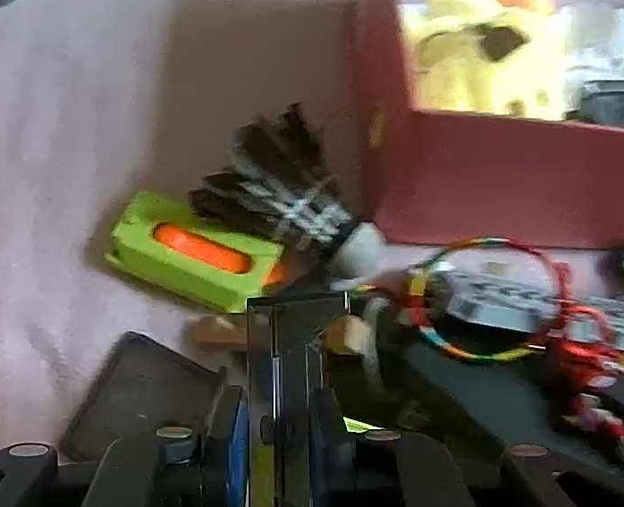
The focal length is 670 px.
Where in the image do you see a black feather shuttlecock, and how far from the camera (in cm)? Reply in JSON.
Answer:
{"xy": [277, 188], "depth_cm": 27.3}

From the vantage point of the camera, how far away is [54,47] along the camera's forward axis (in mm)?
348

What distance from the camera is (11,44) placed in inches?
13.72

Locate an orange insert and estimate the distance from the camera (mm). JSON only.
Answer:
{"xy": [192, 250], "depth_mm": 282}

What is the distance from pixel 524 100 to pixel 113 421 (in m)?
0.21

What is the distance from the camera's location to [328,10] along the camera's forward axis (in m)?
0.38

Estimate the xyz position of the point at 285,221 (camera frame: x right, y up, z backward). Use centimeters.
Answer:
(-1.1, 1.3, -27.5)

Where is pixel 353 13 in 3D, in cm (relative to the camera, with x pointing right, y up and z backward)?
(2.5, 13.9, -37.3)

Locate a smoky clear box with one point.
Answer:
[290, 393]

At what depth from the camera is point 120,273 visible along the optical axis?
0.29 metres

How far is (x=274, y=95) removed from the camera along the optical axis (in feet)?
1.12

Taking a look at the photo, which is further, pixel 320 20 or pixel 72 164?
pixel 320 20

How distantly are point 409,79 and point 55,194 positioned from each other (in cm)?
17.7

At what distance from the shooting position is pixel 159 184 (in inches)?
12.30

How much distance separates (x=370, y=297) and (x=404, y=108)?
7.5 cm

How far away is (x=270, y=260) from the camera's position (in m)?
0.28

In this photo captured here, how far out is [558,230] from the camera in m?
0.30

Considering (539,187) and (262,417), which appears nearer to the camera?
(262,417)

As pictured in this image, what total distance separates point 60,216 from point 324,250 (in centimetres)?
12.6

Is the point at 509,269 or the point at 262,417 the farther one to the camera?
the point at 509,269
